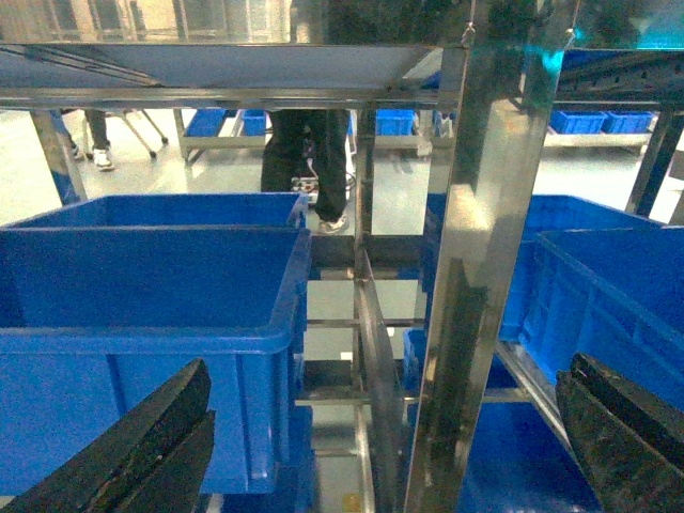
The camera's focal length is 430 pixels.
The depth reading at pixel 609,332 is 425 millimetres.
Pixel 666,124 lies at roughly 924 millimetres from the camera.
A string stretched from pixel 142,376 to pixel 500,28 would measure 338 millimetres.
